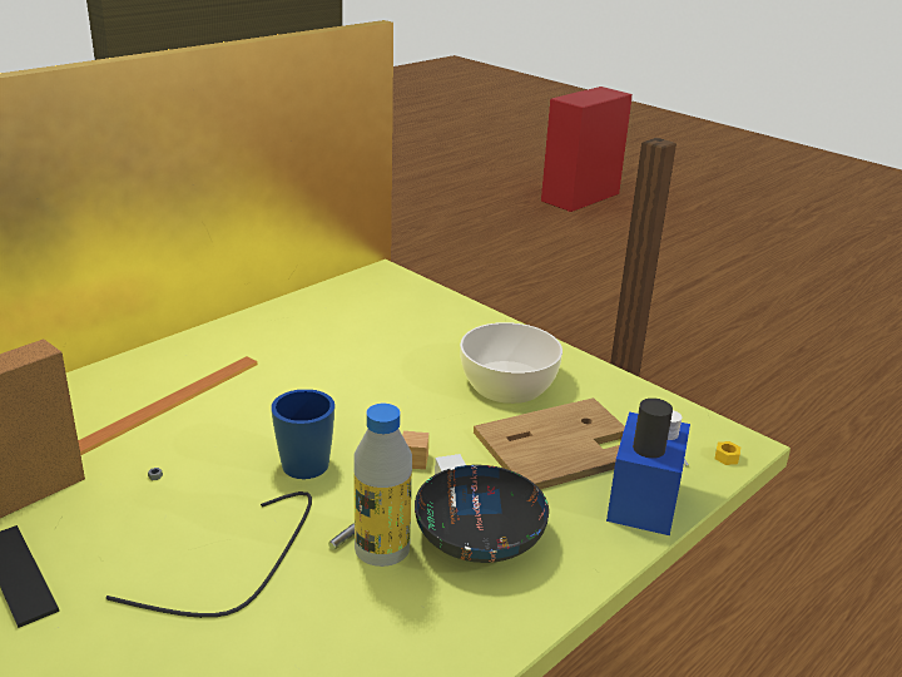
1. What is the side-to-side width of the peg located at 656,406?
32mm
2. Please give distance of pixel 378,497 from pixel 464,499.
143mm
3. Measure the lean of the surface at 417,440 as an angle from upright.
89°
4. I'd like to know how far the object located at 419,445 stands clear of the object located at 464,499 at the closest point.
53mm
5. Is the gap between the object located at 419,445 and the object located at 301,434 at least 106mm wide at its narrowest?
no
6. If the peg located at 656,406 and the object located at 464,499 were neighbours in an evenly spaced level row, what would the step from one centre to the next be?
172mm
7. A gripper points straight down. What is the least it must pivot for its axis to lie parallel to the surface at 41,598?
90°
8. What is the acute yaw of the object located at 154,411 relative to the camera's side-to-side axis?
53°
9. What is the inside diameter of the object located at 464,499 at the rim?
126mm
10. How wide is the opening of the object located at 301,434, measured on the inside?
56mm
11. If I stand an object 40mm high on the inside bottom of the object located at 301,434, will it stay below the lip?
yes
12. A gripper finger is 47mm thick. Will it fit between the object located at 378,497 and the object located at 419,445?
yes
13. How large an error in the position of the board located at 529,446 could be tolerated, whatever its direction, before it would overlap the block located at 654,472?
5mm
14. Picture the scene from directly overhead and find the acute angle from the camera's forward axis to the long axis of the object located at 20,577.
38°
